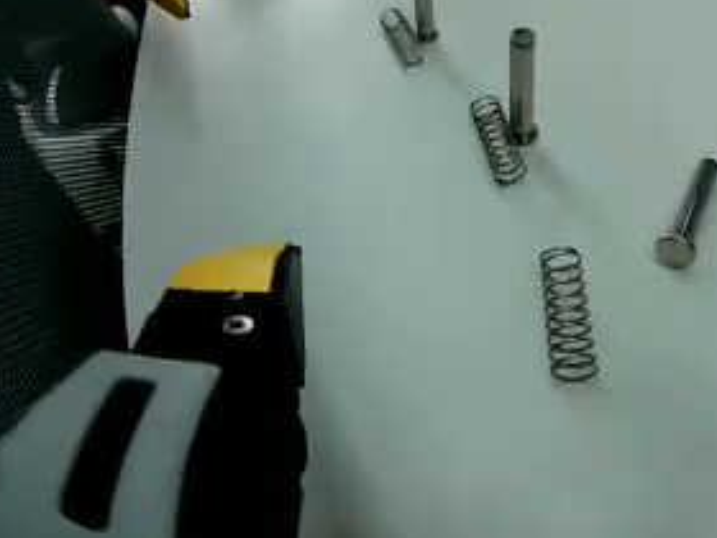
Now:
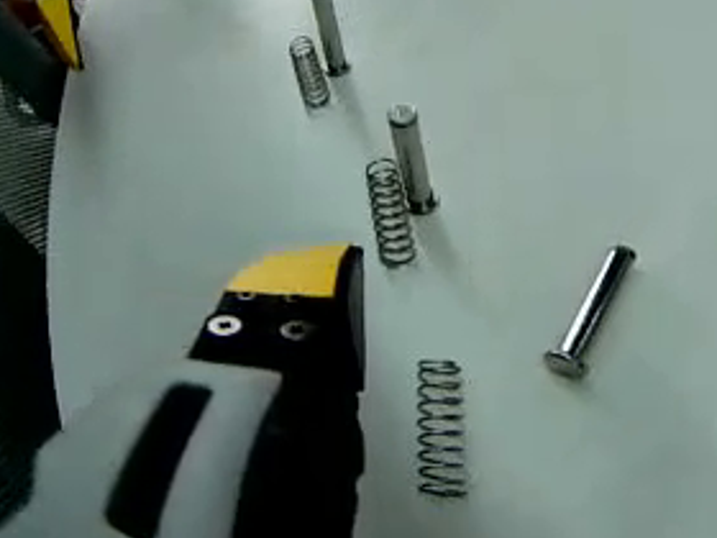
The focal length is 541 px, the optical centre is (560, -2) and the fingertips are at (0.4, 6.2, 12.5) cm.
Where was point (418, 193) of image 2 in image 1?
[522, 125]
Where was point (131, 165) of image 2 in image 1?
[218, 115]
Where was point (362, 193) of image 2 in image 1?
[467, 130]
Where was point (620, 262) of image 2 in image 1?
[710, 171]
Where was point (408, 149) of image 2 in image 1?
[522, 75]
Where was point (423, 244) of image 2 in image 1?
[530, 166]
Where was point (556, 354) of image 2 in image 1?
[669, 238]
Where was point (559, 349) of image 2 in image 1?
[671, 234]
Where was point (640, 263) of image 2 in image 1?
out of view
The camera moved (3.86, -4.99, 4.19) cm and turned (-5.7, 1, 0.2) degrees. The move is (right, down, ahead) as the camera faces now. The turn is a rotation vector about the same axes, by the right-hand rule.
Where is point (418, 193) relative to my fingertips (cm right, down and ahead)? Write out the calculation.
Match in image 1: (522, 125)
Lens distortion: too large to triangulate
Estimated depth ≈ 21.4 cm
Right of the camera ≈ -6.0 cm
Down from the camera ≈ 8.3 cm
From the fingertips = (right, down, depth) - fingertips = (-6.0, 8.3, 21.4) - (0.4, 6.2, 12.5) = (-6.4, 2.1, 8.9) cm
Would the fingertips close on that exact spot? no
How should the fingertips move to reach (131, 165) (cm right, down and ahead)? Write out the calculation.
Match in image 1: (218, 115)
Lens distortion: too large to triangulate
Estimated depth ≈ 21.2 cm
Right of the camera ≈ -23.0 cm
Down from the camera ≈ 8.9 cm
From the fingertips = (right, down, depth) - fingertips = (-23.0, 8.9, 21.2) - (0.4, 6.2, 12.5) = (-23.4, 2.7, 8.7) cm
Would the fingertips close on that exact spot? no
